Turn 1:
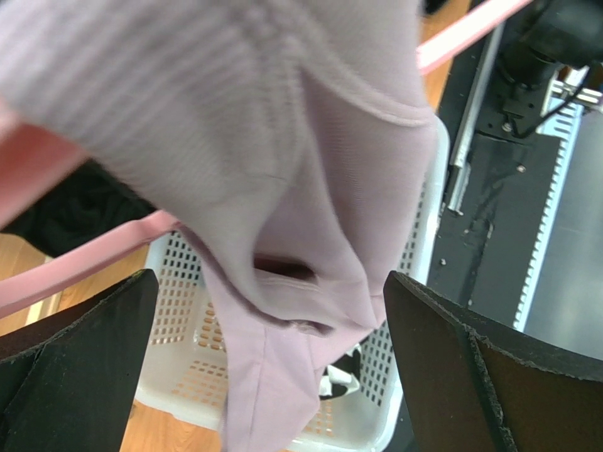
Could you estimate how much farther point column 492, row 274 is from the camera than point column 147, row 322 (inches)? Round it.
14 in
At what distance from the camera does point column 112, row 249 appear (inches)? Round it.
5 in
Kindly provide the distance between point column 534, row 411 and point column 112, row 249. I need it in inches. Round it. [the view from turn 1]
5 in
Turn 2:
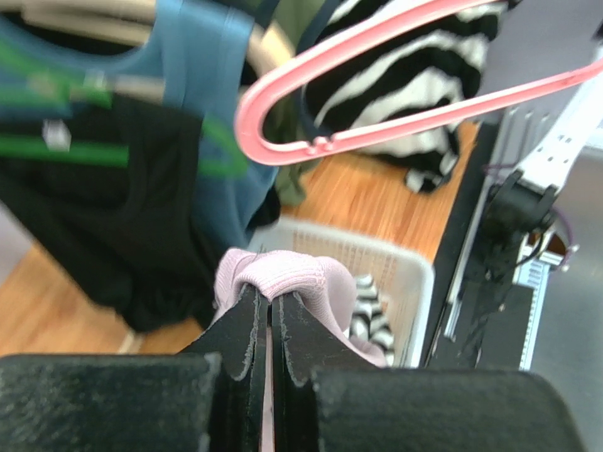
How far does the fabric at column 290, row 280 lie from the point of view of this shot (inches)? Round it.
5 in
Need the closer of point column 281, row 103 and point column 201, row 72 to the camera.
point column 201, row 72
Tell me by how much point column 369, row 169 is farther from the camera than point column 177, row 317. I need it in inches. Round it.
8 in
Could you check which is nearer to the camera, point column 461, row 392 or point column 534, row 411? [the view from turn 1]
point column 534, row 411
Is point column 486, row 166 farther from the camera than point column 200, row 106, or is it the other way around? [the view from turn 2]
point column 486, row 166
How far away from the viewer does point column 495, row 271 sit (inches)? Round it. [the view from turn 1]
20 in
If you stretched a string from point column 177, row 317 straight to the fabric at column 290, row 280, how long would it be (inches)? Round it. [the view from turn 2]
21 in
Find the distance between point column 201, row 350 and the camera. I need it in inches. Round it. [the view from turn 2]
3 in
